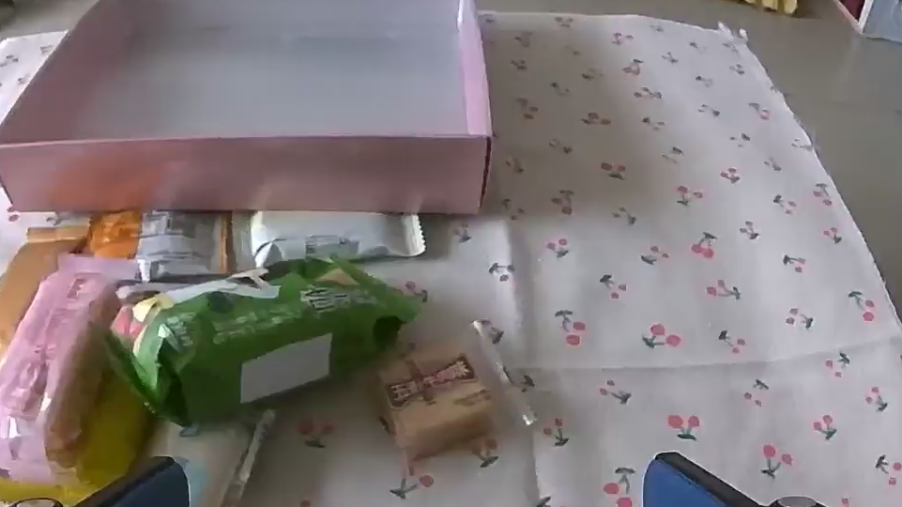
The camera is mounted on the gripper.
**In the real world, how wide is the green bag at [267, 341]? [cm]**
Approx. 4.6 cm

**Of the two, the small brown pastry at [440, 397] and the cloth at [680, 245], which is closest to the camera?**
The small brown pastry

